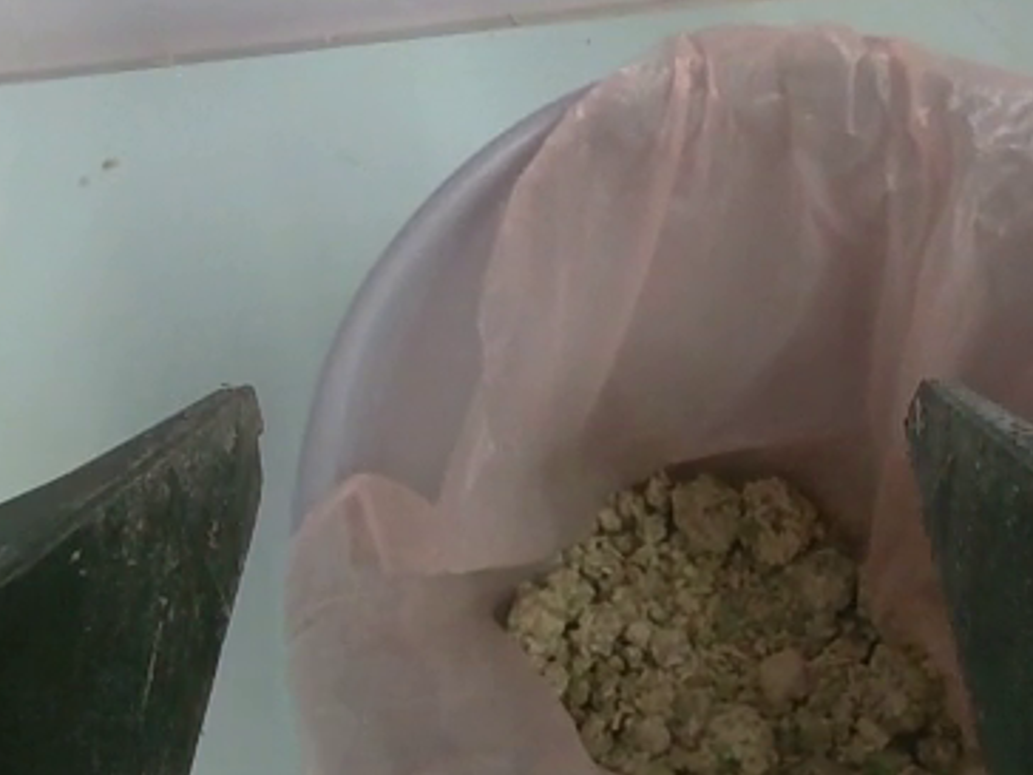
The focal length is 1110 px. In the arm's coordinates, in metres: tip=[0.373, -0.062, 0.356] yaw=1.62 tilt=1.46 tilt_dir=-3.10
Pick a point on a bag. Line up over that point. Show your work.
Bag: pixel (770, 228)
Going straight down, the gripper lands at: (539, 762)
Gap right in the image ≈ 0.046 m
Gap up in the image ≈ 0.082 m
Image right, in the arm's axes = (cos(yaw), sin(yaw)) = (cos(1.62), sin(1.62)) = (-0.049, 0.999)
Image up, in the arm's axes = (-sin(yaw), cos(yaw)) = (-0.999, -0.049)
Move = gap right * image right + gap up * image up = 0.046 * (-0.049, 0.999) + 0.082 * (-0.999, -0.049) = (-0.084, 0.042) m
Goal = tip + move = (0.373, -0.062) + (-0.084, 0.042) = (0.289, -0.020) m
Length of the move = sqrt((-0.084)^2 + 0.042^2) = 0.094 m
Lined up to begin with (within 0.02 m)? 0.094 >= 0.02, so no
